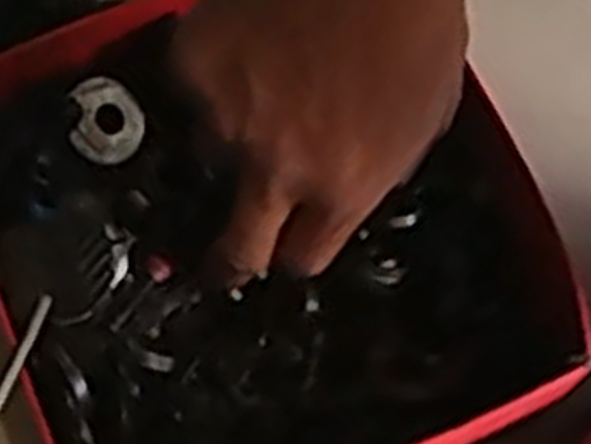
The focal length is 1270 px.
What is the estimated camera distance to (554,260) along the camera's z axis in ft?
1.603

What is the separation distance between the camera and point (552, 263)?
19.24 inches

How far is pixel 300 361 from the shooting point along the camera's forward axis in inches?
20.66

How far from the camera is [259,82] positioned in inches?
16.11

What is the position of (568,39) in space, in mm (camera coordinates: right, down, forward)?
(133, -89, 631)

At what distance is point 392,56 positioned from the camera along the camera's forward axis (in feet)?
1.316

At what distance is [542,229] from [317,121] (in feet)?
0.413

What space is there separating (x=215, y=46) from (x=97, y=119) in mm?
114

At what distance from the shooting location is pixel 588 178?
611 millimetres

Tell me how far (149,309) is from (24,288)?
0.169ft

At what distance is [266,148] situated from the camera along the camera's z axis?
415 millimetres

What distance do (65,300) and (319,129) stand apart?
5.49 inches

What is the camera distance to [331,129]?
413 millimetres

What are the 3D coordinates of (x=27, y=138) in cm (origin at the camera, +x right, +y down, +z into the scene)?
(-10.7, -3.4, 50.6)

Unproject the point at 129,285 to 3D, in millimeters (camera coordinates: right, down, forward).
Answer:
(-67, 26, 510)

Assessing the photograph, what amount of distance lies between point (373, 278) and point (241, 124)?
11.8cm

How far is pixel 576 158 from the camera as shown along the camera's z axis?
0.614 m

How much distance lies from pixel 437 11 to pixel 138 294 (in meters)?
0.181
